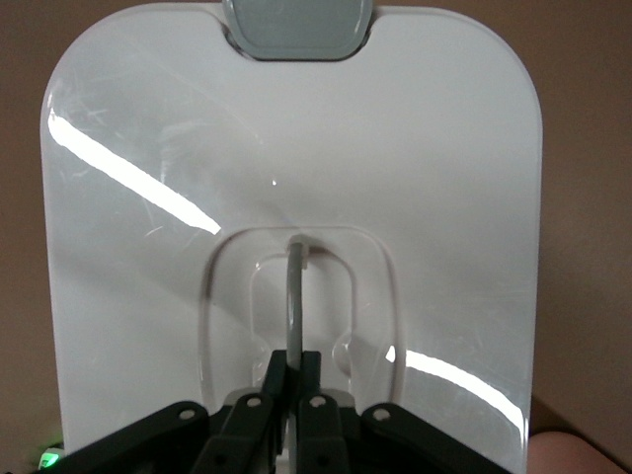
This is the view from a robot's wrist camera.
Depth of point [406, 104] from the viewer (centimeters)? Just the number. 18.5
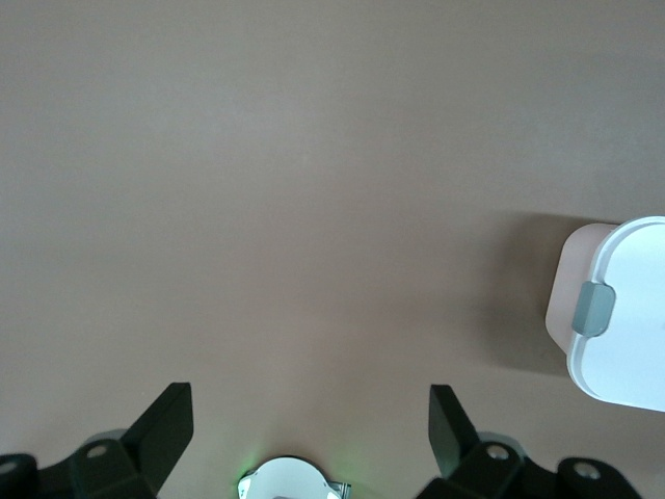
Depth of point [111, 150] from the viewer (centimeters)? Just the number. 63.7
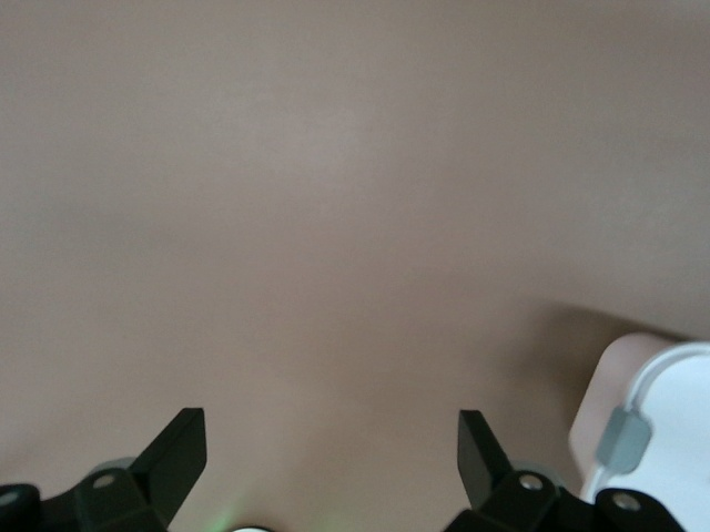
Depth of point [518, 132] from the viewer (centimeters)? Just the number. 53.5
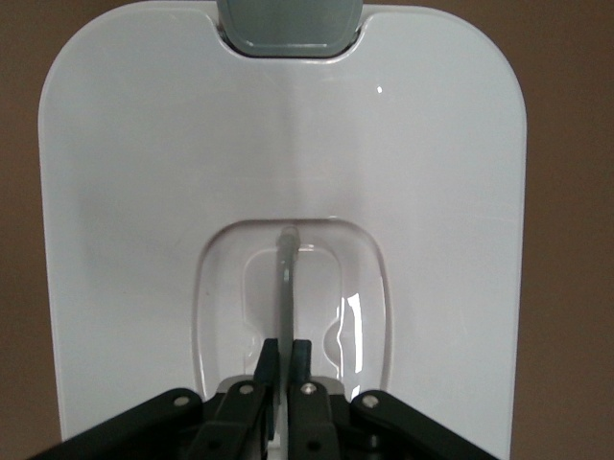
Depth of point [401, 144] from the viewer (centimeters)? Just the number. 20.3
